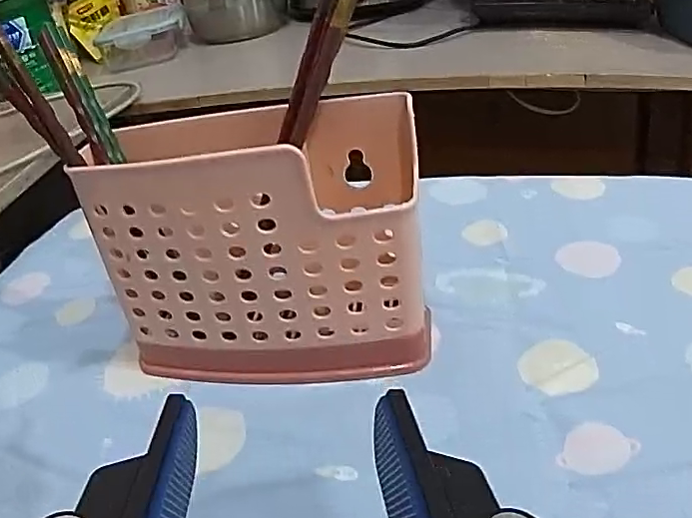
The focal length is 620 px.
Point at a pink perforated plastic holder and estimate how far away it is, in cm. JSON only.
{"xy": [256, 259], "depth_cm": 32.1}
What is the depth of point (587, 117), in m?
0.748
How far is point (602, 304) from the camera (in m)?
0.356
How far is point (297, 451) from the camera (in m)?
0.314
